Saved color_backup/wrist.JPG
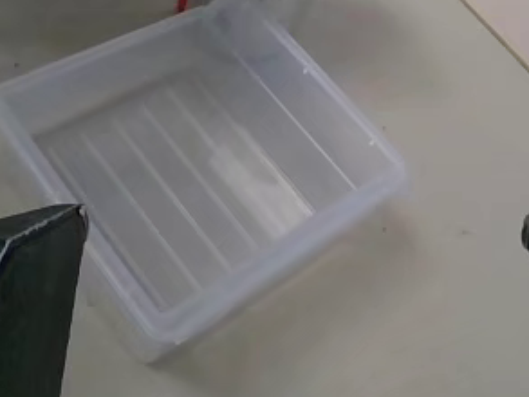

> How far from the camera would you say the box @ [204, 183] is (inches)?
9.9 inches
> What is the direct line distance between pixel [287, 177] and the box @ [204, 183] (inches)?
1.2 inches
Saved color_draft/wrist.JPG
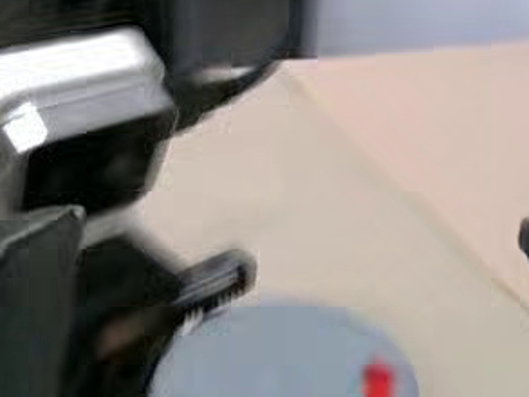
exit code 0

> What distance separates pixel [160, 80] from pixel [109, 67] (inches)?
0.6 inches
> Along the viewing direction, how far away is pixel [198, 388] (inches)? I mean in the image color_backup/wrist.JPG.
8.4 inches
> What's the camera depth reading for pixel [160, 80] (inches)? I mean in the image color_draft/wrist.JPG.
7.6 inches
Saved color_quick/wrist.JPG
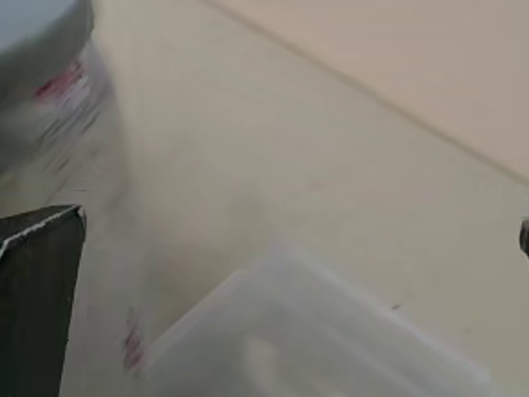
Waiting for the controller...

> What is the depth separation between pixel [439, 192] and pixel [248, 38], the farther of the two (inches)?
3.0 inches
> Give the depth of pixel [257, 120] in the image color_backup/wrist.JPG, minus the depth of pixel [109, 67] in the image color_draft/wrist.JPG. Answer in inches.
3.3 inches
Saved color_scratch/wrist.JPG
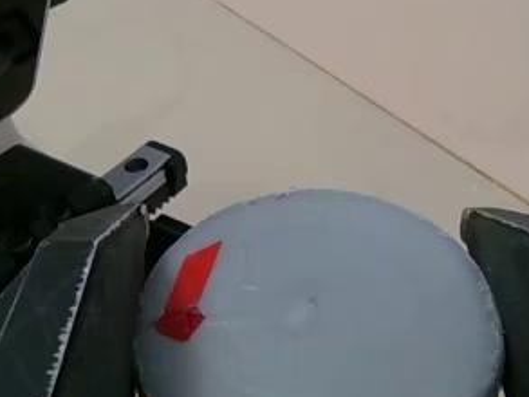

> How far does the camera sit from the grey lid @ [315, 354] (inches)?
3.4 inches
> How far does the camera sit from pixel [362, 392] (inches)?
3.3 inches
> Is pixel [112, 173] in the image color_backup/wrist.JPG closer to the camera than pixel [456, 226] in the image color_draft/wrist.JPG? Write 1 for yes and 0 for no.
1
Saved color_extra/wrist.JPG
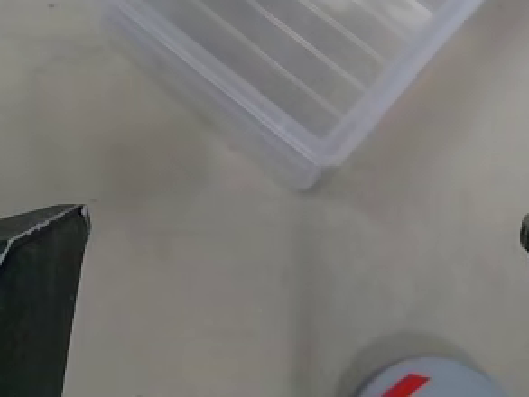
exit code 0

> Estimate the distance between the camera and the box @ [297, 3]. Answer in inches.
9.3 inches
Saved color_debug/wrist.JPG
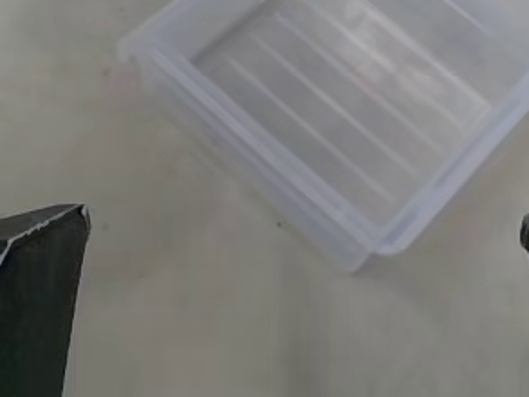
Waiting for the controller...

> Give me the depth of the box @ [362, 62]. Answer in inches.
9.7 inches
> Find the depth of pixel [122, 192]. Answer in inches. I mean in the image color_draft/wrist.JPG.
8.1 inches
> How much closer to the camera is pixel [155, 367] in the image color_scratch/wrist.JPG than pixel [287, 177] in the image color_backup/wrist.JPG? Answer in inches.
6.8 inches
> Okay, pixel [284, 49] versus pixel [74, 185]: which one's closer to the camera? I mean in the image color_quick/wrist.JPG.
Pixel [74, 185]
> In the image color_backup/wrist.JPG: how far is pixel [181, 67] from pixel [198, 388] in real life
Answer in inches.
4.9 inches
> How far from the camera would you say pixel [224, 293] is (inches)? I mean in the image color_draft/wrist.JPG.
9.4 inches
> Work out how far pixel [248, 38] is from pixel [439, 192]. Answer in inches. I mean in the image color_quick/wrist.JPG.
5.6 inches
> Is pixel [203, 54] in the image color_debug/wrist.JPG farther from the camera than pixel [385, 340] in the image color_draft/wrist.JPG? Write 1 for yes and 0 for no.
1
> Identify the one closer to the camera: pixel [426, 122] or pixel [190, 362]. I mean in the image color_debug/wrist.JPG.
Pixel [190, 362]
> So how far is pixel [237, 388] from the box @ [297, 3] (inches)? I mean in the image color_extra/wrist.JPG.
5.0 inches
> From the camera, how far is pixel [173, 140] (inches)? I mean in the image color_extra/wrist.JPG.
8.6 inches
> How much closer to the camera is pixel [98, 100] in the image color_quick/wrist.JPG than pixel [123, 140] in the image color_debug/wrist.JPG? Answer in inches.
3.6 inches
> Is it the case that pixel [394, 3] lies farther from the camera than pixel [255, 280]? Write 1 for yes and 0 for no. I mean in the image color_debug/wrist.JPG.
1
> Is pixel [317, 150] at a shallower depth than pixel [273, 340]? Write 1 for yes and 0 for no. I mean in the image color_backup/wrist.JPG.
0
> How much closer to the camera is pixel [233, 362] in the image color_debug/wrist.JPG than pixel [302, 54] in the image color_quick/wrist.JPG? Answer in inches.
7.2 inches
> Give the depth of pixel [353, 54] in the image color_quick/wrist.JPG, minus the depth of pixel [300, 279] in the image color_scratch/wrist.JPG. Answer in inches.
11.4 inches
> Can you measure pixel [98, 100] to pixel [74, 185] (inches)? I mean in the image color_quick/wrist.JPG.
0.7 inches
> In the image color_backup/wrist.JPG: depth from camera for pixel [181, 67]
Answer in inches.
10.8 inches
